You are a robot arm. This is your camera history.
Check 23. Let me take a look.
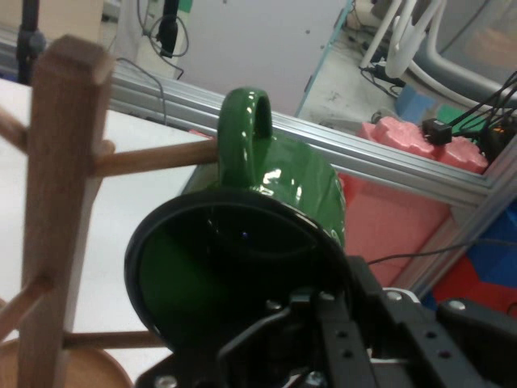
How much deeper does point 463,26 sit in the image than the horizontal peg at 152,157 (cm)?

Roughly 144.5 centimeters

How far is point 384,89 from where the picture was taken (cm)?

Roughly 291.4 centimeters

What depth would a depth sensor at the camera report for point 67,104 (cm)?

Roughly 16.2 centimeters

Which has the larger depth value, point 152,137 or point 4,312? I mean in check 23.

Point 152,137

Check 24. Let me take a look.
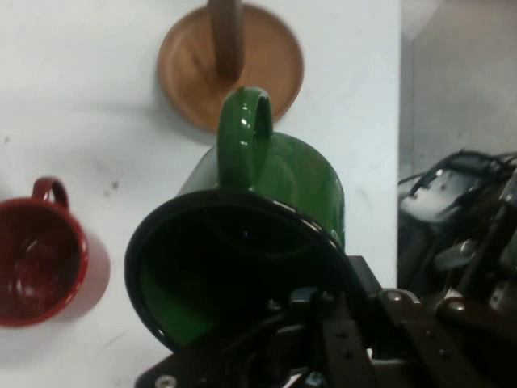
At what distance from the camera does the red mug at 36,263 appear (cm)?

Roughly 45.8 centimeters

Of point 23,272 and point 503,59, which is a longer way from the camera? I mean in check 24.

Point 503,59

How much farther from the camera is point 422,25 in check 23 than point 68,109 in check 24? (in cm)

112.8 centimeters

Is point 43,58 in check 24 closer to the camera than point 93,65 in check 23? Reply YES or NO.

NO

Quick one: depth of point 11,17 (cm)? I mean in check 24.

Roughly 54.2 centimeters

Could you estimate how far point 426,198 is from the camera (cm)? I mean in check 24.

Roughly 88.9 centimeters

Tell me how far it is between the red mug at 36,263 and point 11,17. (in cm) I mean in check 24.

Roughly 28.1 centimeters

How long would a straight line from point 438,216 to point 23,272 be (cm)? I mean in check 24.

Roughly 67.6 centimeters

